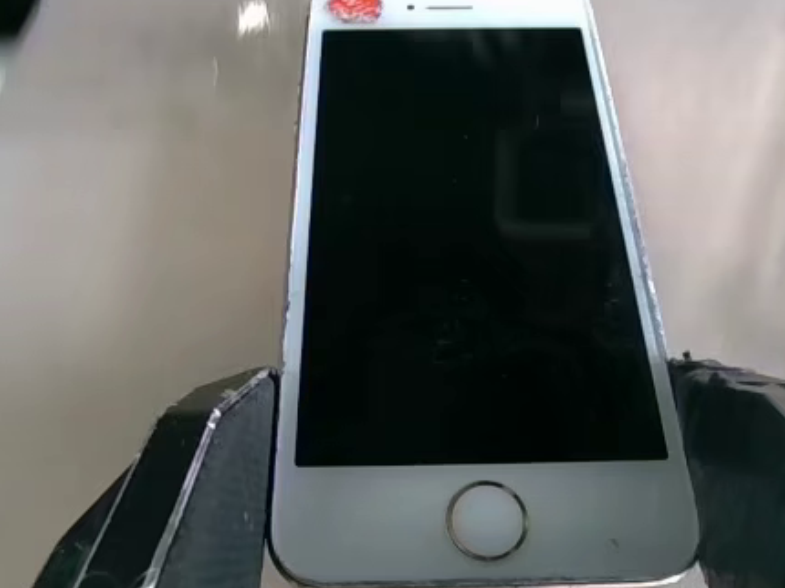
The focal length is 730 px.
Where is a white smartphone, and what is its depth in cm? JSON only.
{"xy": [481, 442], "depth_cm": 9.7}
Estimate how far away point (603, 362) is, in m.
0.103
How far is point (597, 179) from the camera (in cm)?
12.1
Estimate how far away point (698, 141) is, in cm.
14.5
